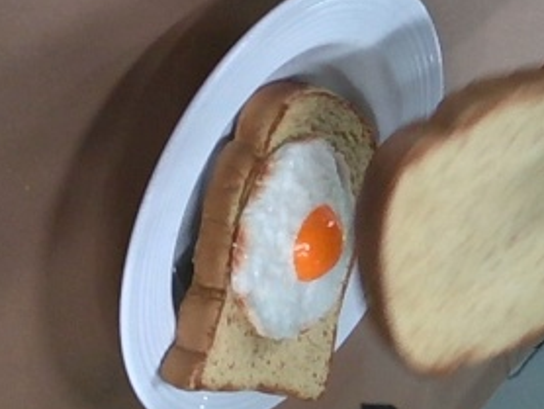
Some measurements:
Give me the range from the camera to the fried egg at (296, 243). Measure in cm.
32.7
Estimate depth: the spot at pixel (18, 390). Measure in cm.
29.7
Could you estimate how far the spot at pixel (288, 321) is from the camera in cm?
34.4
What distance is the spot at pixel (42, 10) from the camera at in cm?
23.5
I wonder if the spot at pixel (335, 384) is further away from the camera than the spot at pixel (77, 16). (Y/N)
Y
